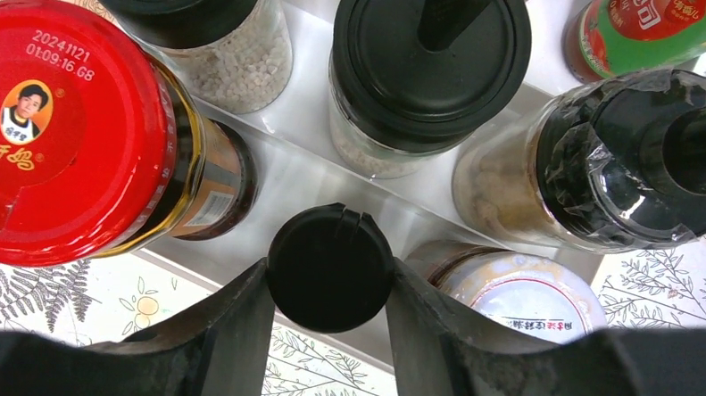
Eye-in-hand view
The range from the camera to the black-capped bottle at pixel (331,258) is 121mm.
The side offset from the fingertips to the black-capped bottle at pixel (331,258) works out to 1mm right.
